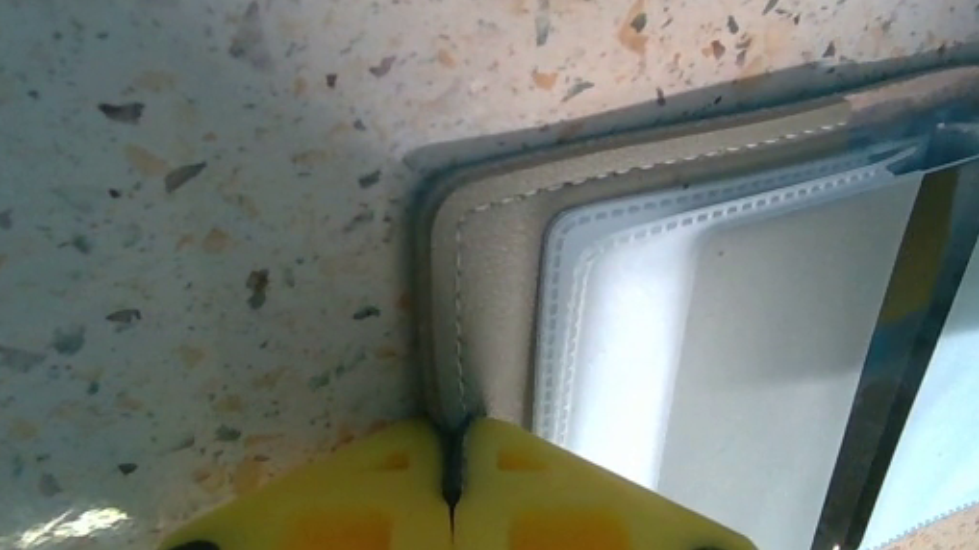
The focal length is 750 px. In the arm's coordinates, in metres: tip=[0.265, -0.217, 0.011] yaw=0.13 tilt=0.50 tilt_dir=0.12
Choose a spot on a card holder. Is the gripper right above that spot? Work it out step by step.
Card holder: pixel (493, 249)
Where the gripper would land: (444, 447)
Gap right in the picture ≈ 0.004 m
Gap up in the picture ≈ 0.031 m
Picture right, in the arm's axes = (cos(yaw), sin(yaw)) = (cos(0.13), sin(0.13)) = (0.992, 0.130)
Picture up, in the arm's axes = (-sin(yaw), cos(yaw)) = (-0.130, 0.992)
Move = gap right × picture right + gap up × picture up = 0.004 × (0.992, 0.130) + 0.031 × (-0.130, 0.992) = (0.000, 0.031) m
New position = tip + move = (0.265, -0.217) + (0.000, 0.031) = (0.265, -0.186) m
Distance to move = √(0.000² + 0.031²) = 0.031 m
Lined up (within 0.02 m)? 0.031 ≥ 0.02, so no
